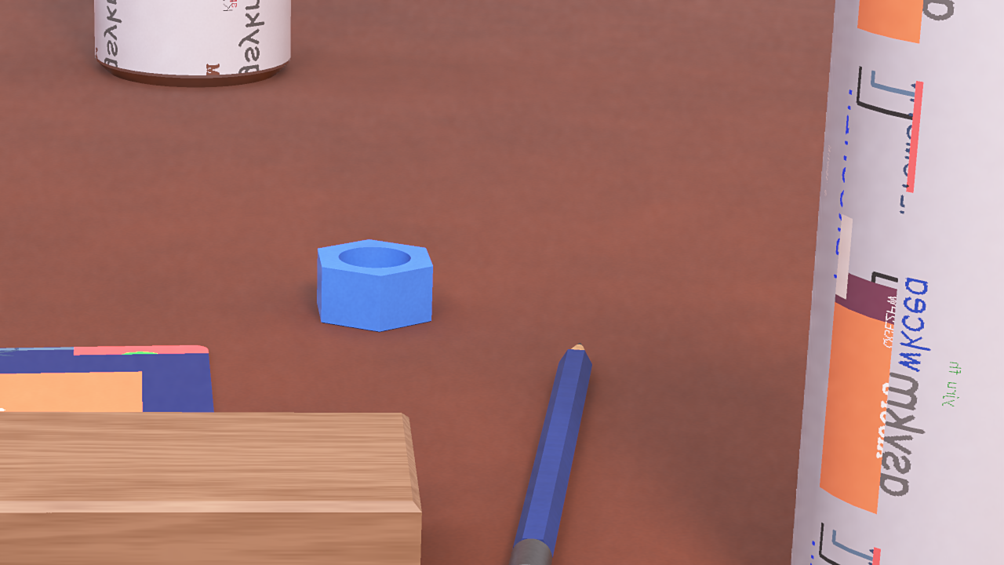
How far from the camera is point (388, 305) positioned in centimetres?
53.2

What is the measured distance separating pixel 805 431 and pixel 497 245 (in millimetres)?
231

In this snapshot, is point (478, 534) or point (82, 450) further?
point (478, 534)

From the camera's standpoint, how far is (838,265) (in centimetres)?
36.4

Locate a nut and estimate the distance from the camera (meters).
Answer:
(374, 286), 0.529 meters

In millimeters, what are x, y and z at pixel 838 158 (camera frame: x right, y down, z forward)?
(52, -19, 362)

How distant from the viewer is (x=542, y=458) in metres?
0.442

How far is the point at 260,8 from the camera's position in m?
0.767

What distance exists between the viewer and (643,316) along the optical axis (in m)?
0.551

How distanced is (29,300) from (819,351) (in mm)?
237

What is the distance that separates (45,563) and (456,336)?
17.1 centimetres

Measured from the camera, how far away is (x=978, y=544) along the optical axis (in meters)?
0.360

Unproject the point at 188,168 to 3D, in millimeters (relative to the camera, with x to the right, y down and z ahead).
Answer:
(-90, -33, 667)

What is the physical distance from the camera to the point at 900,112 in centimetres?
34.8

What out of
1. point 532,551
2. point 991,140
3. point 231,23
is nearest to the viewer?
point 991,140

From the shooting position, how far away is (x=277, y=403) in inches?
19.11

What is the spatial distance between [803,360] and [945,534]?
165mm
